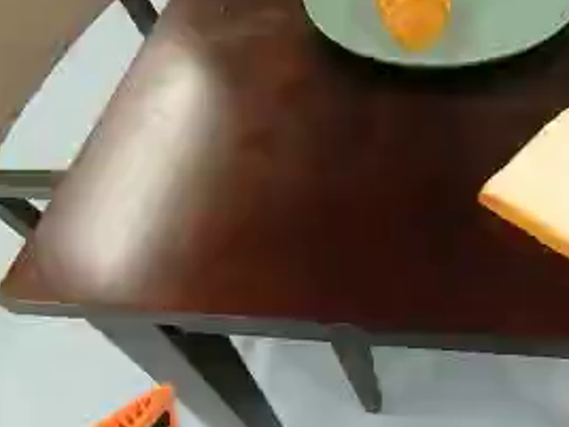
The depth of the spot at pixel x=540, y=100 is thirty-eight centimetres.
The distance from the camera to the spot at pixel x=35, y=379 is one hundred nineteen centimetres.
The scene depth at the spot at pixel x=421, y=294 is twenty-nine centimetres.
The spot at pixel x=404, y=247 lies at a distance from the spot at pixel x=540, y=100 of about eighteen centimetres.
The camera sees the spot at pixel x=22, y=272 at a depth of thirty-six centimetres.
The distance between the lens and the spot at pixel x=277, y=151 is forty centimetres.
Measured point to point, the spot at pixel x=35, y=379 and the spot at pixel x=277, y=151 are one hundred five centimetres apart.
